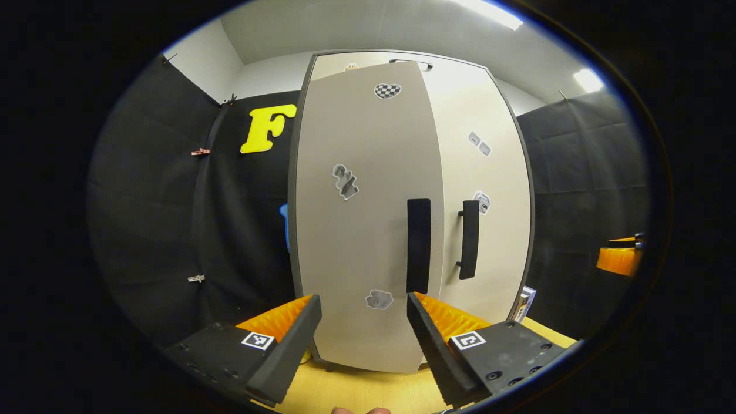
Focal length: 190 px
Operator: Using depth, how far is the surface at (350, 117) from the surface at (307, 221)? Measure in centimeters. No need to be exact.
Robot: 21 centimeters
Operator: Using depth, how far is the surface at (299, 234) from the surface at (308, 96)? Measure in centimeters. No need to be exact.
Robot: 34 centimeters
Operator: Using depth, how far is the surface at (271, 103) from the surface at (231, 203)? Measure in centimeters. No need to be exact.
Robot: 68 centimeters
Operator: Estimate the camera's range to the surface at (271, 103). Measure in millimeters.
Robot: 820 millimeters
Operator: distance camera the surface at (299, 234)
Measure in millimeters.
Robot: 312 millimeters
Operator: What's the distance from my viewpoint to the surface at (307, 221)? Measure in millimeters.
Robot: 306 millimeters
